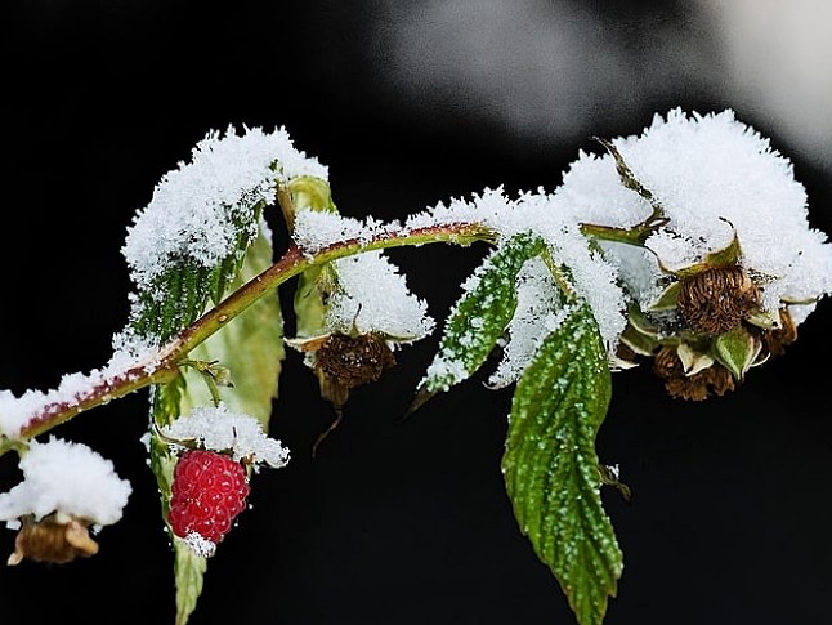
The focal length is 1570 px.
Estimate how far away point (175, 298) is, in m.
0.264
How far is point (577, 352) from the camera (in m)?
0.242
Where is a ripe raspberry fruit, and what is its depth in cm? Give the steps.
Pixel: (206, 498)
Opposite edges: (196, 552), (215, 452)
Size in the image = sqrt((215 - 196)**2 + (552 - 452)**2) = 102 px
Real size ~ 1.7 cm
Distance = focal length * real size / size in the image = 1570 * 1.7 / 102 = 26.2 cm
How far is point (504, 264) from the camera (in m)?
0.243
